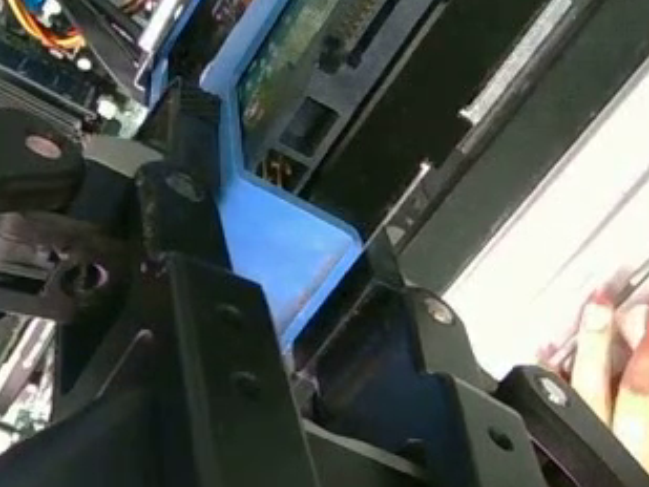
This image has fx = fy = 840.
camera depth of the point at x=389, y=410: 118 mm.
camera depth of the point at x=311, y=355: 138 mm.
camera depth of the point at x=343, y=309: 139 mm.
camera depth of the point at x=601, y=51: 205 mm.
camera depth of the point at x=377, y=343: 131 mm.
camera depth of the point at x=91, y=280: 110 mm.
